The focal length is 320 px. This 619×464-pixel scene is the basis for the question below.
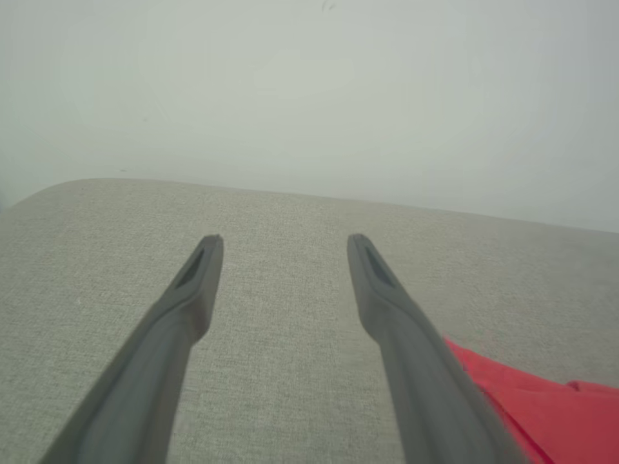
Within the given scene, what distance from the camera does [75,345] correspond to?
0.709 feet

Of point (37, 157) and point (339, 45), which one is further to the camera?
point (37, 157)

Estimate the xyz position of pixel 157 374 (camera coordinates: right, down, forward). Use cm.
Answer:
(-3.0, 2.8, 6.2)

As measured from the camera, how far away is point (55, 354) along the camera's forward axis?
0.21 meters

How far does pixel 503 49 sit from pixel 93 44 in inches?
27.33

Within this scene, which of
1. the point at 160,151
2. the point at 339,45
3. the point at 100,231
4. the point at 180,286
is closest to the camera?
the point at 180,286

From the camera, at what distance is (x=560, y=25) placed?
0.49 meters

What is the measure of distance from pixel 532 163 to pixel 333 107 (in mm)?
400

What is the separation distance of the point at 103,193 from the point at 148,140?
0.23 m

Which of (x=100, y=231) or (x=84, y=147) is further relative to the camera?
(x=84, y=147)

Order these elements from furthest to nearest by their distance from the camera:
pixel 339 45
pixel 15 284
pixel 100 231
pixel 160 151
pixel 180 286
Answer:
pixel 160 151 > pixel 339 45 > pixel 100 231 > pixel 15 284 > pixel 180 286

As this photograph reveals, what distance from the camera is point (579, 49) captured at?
50.8 cm

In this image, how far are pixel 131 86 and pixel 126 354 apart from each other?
0.64m

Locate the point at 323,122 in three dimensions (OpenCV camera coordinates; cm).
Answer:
(2.5, -20.2, 57.7)

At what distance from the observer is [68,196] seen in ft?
1.34

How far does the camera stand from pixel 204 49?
1.692 feet

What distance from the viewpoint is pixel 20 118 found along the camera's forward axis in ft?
1.94

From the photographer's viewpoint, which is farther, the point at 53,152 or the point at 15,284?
the point at 53,152

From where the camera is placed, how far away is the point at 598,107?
556 mm

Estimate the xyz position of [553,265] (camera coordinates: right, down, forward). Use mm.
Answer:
(280, 38, 369)

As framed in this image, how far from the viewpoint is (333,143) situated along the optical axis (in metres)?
0.60

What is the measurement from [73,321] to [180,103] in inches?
18.03

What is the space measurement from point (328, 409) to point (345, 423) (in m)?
0.01
